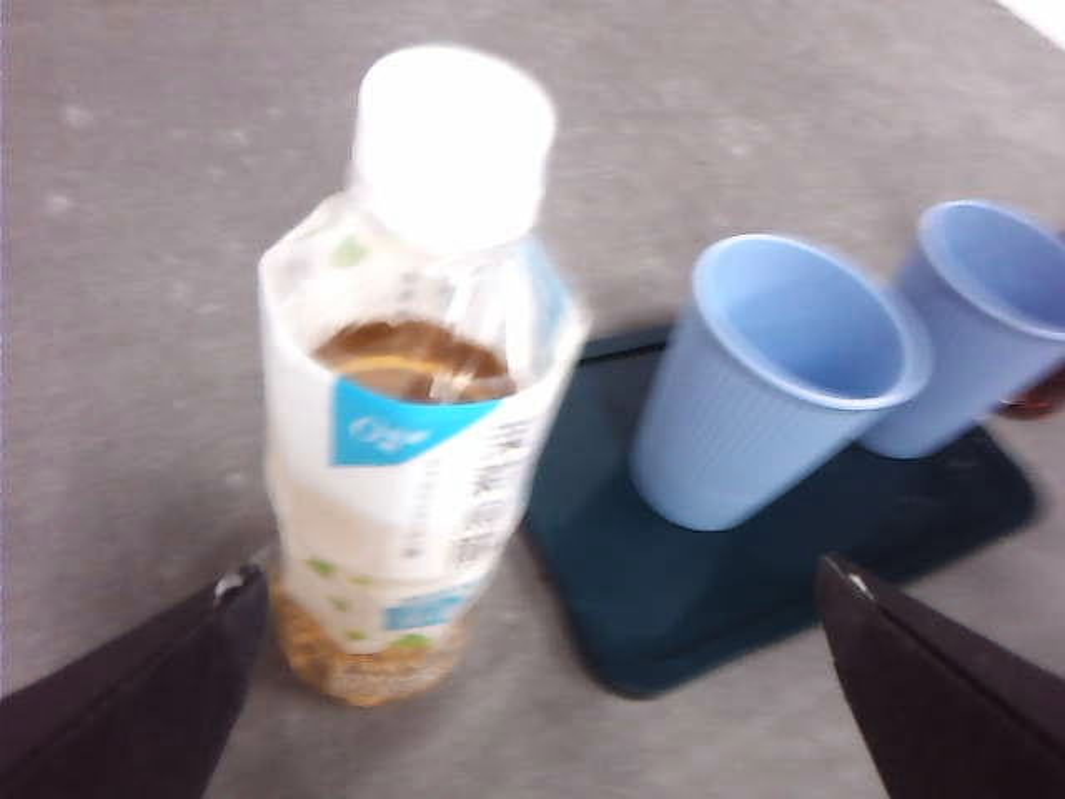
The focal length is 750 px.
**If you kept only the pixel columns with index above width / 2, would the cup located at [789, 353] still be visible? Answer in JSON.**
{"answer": "yes"}

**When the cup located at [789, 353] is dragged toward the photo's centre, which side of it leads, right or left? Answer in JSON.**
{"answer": "left"}

